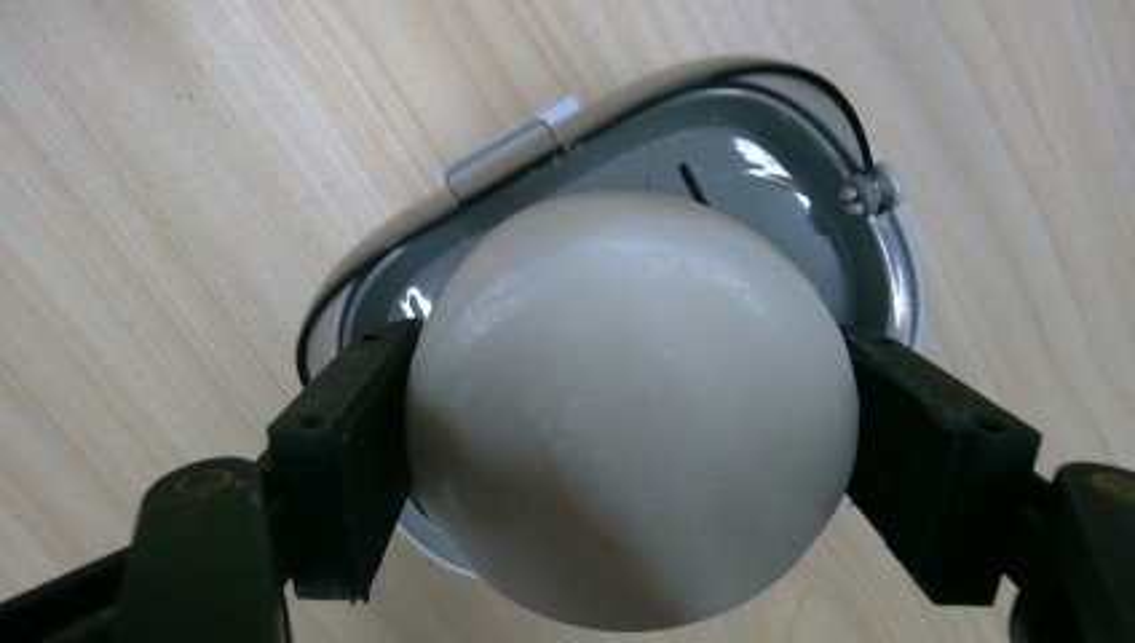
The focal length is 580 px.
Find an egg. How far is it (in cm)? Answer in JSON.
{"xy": [633, 400], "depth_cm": 7.4}
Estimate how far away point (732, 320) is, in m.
0.07
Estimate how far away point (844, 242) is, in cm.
16.5
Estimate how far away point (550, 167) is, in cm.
16.1
